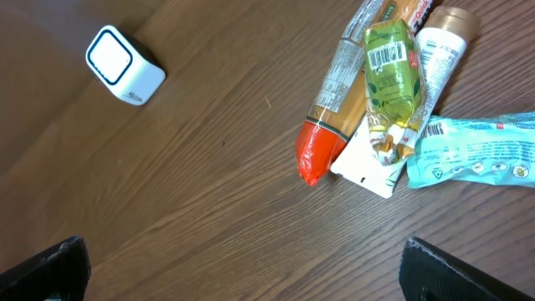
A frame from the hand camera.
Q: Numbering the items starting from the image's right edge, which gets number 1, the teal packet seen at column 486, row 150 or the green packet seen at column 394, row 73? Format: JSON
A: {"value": "the teal packet"}
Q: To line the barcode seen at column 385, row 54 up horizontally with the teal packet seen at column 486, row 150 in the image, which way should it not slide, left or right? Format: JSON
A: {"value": "left"}
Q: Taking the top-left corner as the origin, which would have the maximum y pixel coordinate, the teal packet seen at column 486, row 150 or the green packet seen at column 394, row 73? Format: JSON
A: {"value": "the teal packet"}
